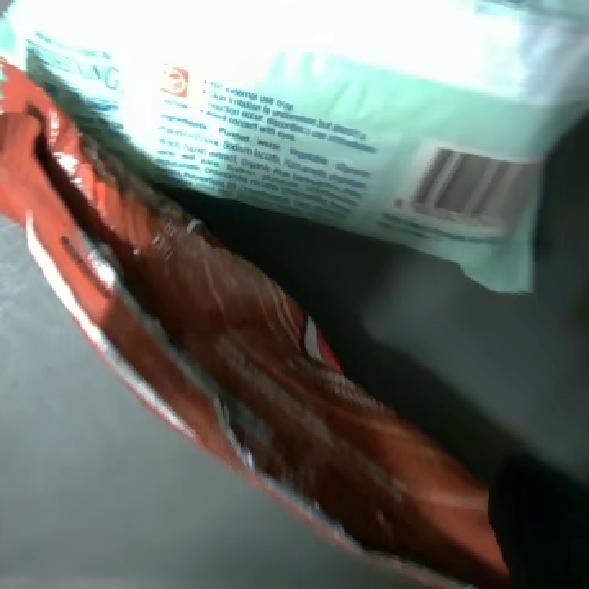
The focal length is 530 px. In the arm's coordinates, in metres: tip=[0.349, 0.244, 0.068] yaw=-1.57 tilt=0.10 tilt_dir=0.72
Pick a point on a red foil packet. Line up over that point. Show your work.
Red foil packet: at (198, 329)
Going straight down, the gripper lands at: (232, 440)
Offset right in the picture ≈ -0.008 m
Offset up in the picture ≈ 0.019 m
Picture right, in the arm's axes = (cos(yaw), sin(yaw)) = (cos(-1.57), sin(-1.57)) = (0.001, -1.000)
Picture up, in the arm's axes = (-sin(yaw), cos(yaw)) = (1.000, 0.001)
Move = offset right * picture right + offset up * picture up = -0.008 * (0.001, -1.000) + 0.019 * (1.000, 0.001) = (0.019, 0.008) m
New position = tip + move = (0.349, 0.244) + (0.019, 0.008) = (0.368, 0.252) m
Distance to move = sqrt(0.019^2 + 0.008^2) = 0.021 m
Lined up before moving (within 0.02 m)? 0.021 >= 0.02, so no
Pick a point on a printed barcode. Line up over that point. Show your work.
Printed barcode: at (475, 188)
Going straight down, the gripper lands at: (232, 440)
Offset right in the picture ≈ 0.043 m
Offset up in the picture ≈ 0.049 m
Picture right, in the arm's axes = (cos(yaw), sin(yaw)) = (cos(-1.57), sin(-1.57)) = (0.001, -1.000)
Picture up, in the arm's axes = (-sin(yaw), cos(yaw)) = (1.000, 0.001)
Move = offset right * picture right + offset up * picture up = 0.043 * (0.001, -1.000) + 0.049 * (1.000, 0.001) = (0.049, -0.043) m
New position = tip + move = (0.349, 0.244) + (0.049, -0.043) = (0.398, 0.201) m
Distance to move = sqrt(0.049^2 + (-0.043)^2) = 0.065 m
Lined up before moving (within 0.02 m)? 0.065 >= 0.02, so no
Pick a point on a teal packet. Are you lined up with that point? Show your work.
Teal packet: at (368, 116)
Going straight down, the gripper lands at: (232, 440)
Offset right in the picture ≈ 0.022 m
Offset up in the picture ≈ 0.062 m
Picture right, in the arm's axes = (cos(yaw), sin(yaw)) = (cos(-1.57), sin(-1.57)) = (0.001, -1.000)
Picture up, in the arm's axes = (-sin(yaw), cos(yaw)) = (1.000, 0.001)
Move = offset right * picture right + offset up * picture up = 0.022 * (0.001, -1.000) + 0.062 * (1.000, 0.001) = (0.062, -0.022) m
New position = tip + move = (0.349, 0.244) + (0.062, -0.022) = (0.411, 0.222) m
Distance to move = sqrt(0.062^2 + (-0.022)^2) = 0.066 m
Lined up (within 0.02 m)? 0.066 >= 0.02, so no
